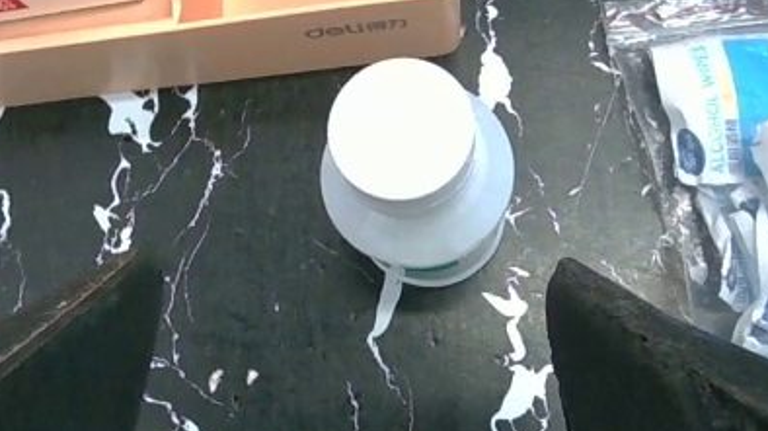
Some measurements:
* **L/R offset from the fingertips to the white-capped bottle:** 13 mm right
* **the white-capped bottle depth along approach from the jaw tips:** 13 mm
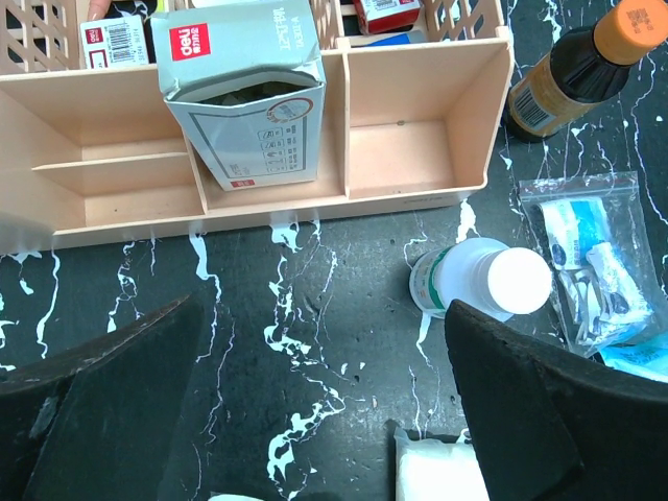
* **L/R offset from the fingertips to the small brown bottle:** 140 mm right
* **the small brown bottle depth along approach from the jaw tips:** 134 mm
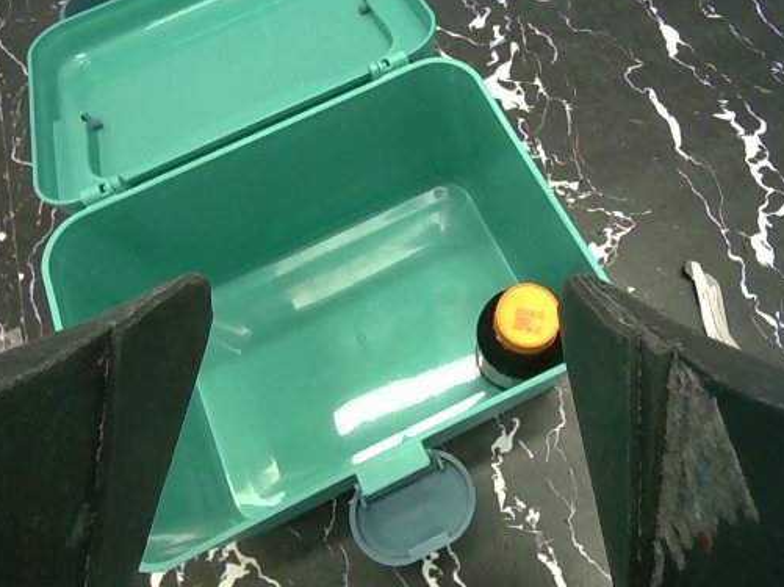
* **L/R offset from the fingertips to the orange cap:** 56 mm right
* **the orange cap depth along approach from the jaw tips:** 53 mm
